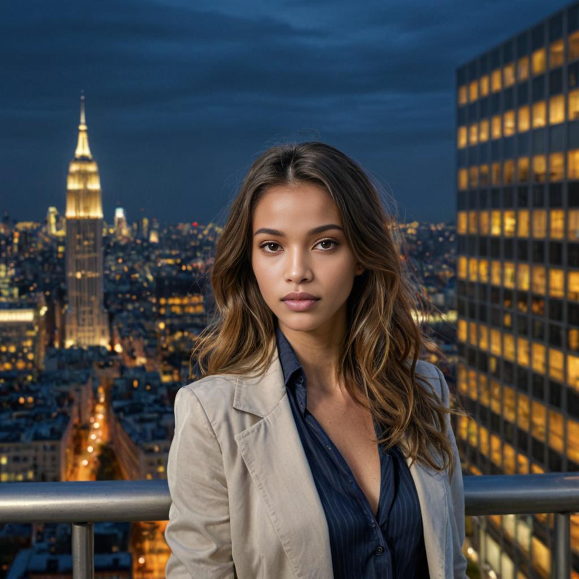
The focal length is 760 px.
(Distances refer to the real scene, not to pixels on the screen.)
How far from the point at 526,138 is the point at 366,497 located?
131ft

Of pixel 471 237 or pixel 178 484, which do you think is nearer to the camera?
pixel 178 484

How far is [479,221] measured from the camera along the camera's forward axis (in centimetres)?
4519

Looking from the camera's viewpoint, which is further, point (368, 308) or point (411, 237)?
point (411, 237)

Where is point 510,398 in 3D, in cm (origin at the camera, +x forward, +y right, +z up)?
(3959, 1157, -572)

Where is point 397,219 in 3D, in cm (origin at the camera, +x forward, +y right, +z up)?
(245, 35, 23)

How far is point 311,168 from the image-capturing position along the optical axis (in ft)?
7.12

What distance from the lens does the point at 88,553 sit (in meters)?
2.37

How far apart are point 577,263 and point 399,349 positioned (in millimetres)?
34296

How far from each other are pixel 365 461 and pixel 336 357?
1.24ft

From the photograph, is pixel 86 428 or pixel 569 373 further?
pixel 86 428

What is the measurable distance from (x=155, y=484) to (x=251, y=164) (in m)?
1.01

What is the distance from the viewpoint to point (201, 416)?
2053mm

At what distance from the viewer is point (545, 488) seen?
2.36 m

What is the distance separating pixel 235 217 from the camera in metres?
2.34

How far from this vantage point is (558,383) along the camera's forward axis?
34938 mm

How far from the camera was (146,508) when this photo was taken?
87.2 inches

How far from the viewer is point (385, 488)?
212cm

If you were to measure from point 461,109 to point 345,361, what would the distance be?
46087 millimetres

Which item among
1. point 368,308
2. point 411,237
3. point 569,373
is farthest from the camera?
point 569,373

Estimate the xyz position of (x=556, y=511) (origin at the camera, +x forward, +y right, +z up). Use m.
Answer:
(2.45, 0.86, -0.72)

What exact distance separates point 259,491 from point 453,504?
64cm

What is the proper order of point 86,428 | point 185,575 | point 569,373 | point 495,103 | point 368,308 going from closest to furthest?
point 185,575
point 368,308
point 569,373
point 495,103
point 86,428
